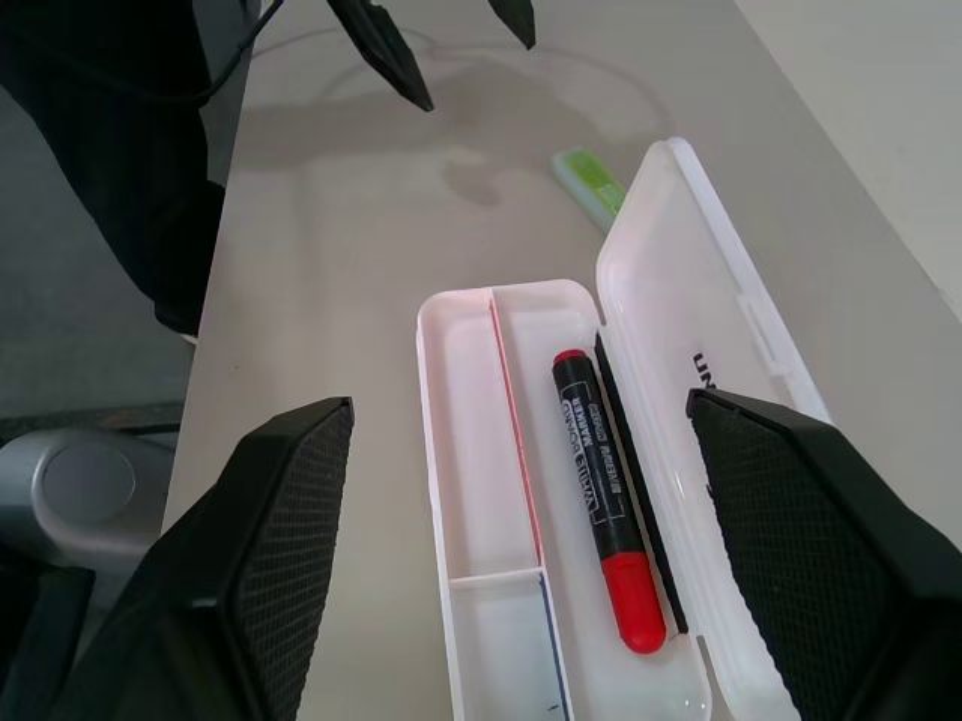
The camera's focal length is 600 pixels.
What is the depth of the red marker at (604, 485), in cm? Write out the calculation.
Physical span: about 12.3 cm
Edges: (568, 350), (648, 652)
Span in the image = sqrt((648 - 568)^2 + (652 - 350)^2) = 312 px
Distance = focal length * physical span / span in the image = 600 * 12.3 / 312 = 23.7 cm
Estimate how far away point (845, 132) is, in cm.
39.7
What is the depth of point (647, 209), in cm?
23.9
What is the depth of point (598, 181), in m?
0.353
